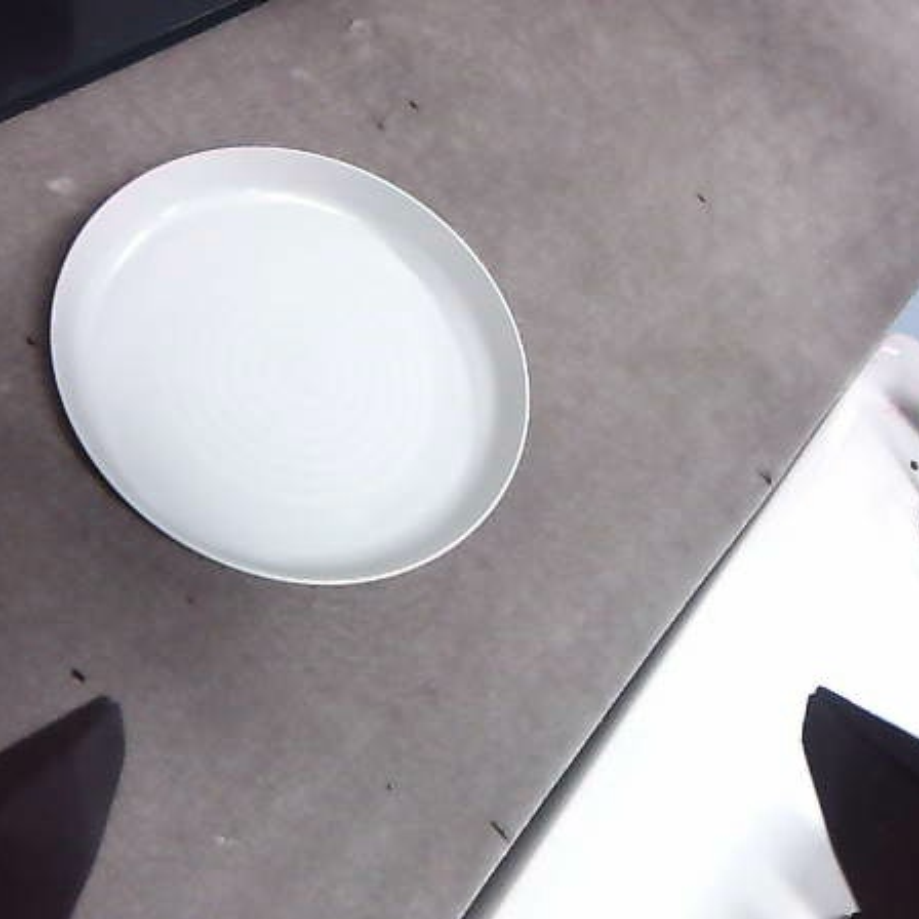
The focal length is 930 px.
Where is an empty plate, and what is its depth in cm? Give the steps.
Location: (288, 360)
Endpoints: (66, 254), (512, 477)
Size in the image = √((512 - 66)² + (477 - 254)²) = 499 px
Physical size ≈ 18.8 cm
Distance from the camera = focal length · physical size / size in the image = 930 · 18.8 / 499 = 35.0 cm
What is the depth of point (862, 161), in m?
0.59
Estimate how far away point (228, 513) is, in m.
0.34
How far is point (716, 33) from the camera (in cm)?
57.2
